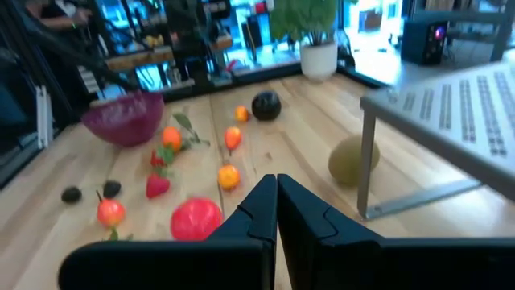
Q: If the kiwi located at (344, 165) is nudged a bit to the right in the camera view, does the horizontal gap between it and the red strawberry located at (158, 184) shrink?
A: no
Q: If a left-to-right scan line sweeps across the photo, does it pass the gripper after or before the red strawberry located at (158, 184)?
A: after
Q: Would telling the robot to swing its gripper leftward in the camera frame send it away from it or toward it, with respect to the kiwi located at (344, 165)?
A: away from it
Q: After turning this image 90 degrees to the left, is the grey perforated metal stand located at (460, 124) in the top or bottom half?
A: top
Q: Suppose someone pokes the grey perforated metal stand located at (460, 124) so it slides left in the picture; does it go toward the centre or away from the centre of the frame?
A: toward the centre
